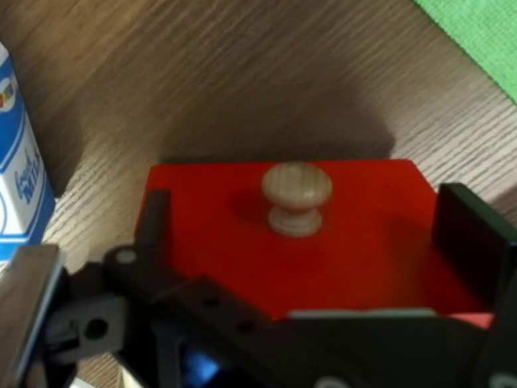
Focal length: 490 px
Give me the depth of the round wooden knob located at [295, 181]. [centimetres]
Around 16.7 cm.
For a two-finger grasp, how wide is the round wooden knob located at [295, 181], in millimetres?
Around 20 mm.
